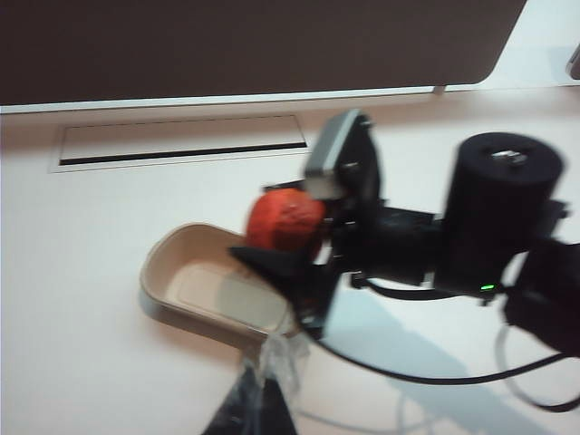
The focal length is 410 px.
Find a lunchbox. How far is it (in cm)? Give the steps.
Pixel: (160, 284)
Opposite edges: (147, 258), (285, 311)
Apparent size = sqrt((285 - 147)**2 + (311 - 258)**2) = 148 px
True size ~ 16.4 cm
Depth = focal length * true size / apparent size = 410 * 16.4 / 148 = 45.4 cm
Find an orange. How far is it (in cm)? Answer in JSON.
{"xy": [285, 220], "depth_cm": 32.3}
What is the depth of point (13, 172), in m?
0.59
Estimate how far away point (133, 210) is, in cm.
55.9
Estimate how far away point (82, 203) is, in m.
0.56
